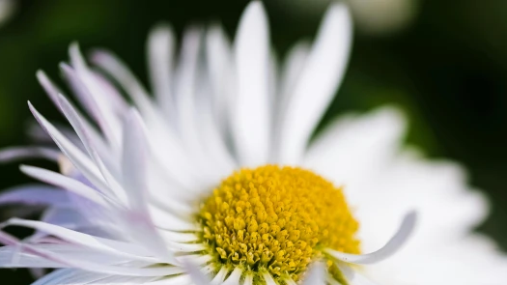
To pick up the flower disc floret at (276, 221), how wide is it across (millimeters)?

10 millimeters.

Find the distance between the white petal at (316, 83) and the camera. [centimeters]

8.3 centimeters.

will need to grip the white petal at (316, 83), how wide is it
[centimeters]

0.3 centimeters.

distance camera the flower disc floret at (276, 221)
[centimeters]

7.0 centimeters.

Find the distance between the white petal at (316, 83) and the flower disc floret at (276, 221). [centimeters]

1.7 centimeters.

